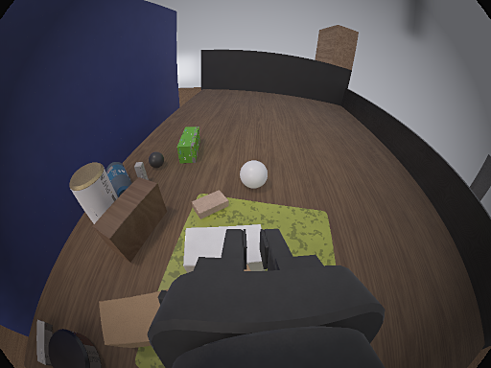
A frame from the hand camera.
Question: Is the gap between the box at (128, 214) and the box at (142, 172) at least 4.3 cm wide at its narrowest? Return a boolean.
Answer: true

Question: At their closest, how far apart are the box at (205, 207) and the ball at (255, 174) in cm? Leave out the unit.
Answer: 4.9

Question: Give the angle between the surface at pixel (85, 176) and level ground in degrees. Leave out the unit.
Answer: 1

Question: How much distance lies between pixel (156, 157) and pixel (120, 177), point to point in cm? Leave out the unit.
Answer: 10.5

